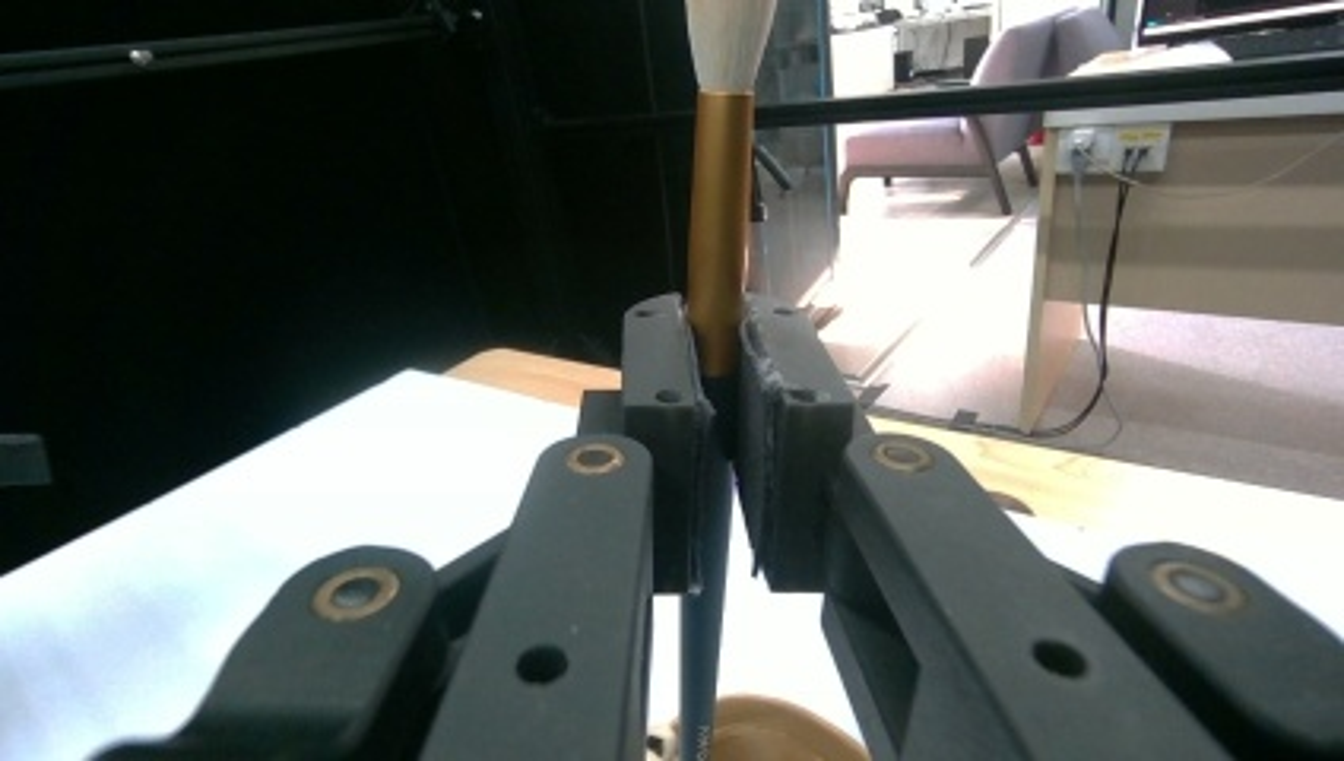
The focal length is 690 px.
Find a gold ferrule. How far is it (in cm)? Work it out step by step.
Pixel: (721, 182)
Endpoints: (710, 376), (726, 94)
Span in pixels = √((726 − 710)² + (376 − 94)²) = 282 px
Actual span ≈ 4.1 cm
Depth = focal length × actual span ÷ span in pixels = 690 × 4.1 ÷ 282 = 10.0 cm
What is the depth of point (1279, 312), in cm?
119.7
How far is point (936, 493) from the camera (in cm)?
7.0
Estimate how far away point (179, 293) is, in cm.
108.9
